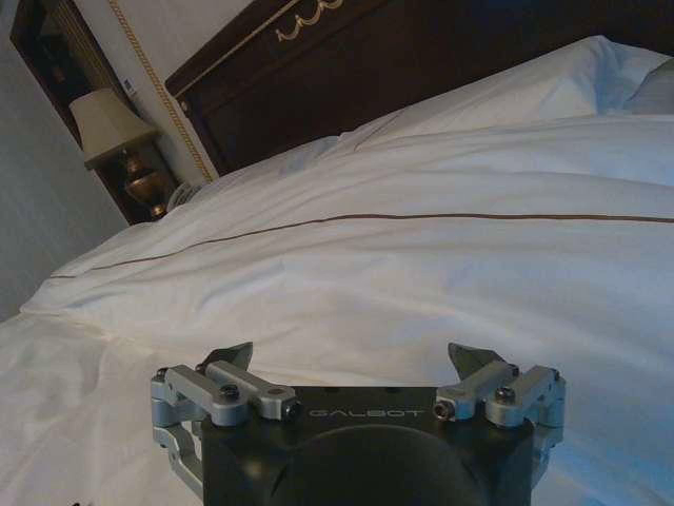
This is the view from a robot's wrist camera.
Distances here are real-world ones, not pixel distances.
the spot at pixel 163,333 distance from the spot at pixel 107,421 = 142mm
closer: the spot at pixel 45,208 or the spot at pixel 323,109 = the spot at pixel 323,109
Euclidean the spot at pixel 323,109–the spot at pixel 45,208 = 2571mm
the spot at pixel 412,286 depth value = 311mm
